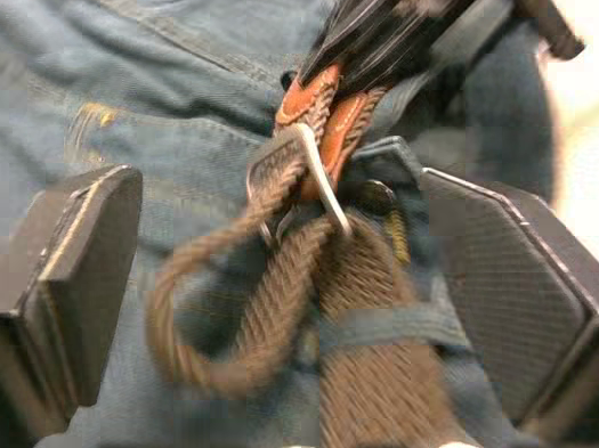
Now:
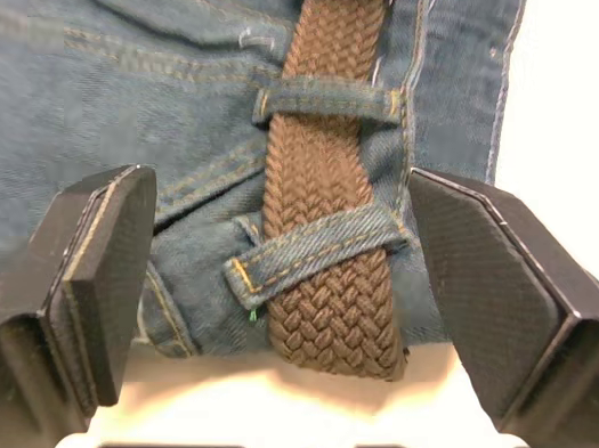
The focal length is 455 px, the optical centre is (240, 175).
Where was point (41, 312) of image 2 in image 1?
on the gripper
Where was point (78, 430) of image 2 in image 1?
on the gripper
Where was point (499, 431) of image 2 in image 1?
on the gripper
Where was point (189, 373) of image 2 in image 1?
out of view
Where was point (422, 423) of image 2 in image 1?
out of view
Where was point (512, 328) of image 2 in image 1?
on the gripper
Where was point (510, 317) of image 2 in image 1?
on the gripper
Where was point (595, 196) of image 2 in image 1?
out of view
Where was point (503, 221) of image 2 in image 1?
on the gripper
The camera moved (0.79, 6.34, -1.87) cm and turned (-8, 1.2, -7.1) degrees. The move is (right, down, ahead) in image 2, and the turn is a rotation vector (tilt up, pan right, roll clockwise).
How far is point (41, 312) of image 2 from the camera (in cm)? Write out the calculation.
Same point in image 1: it moves with the camera, so can't triangulate
Estimated depth ≈ 5.2 cm
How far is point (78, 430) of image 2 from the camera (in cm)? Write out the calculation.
Same point in image 1: it moves with the camera, so can't triangulate
Estimated depth ≈ 6.5 cm
